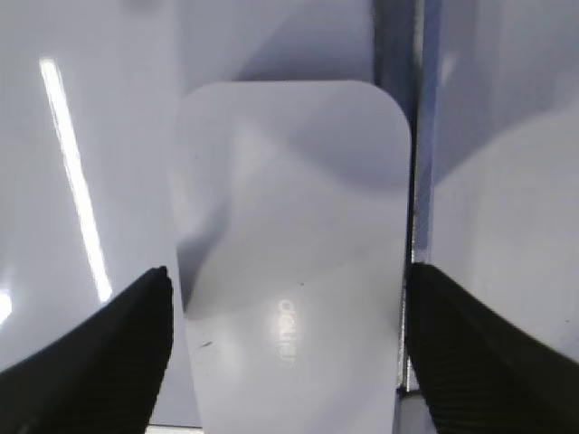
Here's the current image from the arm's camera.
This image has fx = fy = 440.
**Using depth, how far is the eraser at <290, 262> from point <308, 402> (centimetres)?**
4.9 cm

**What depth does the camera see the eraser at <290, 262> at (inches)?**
4.9 in

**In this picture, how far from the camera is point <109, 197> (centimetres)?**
16.8 cm

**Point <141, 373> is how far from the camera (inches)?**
3.9 in

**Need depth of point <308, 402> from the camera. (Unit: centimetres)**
14.1 cm

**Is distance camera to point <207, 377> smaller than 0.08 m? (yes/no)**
No

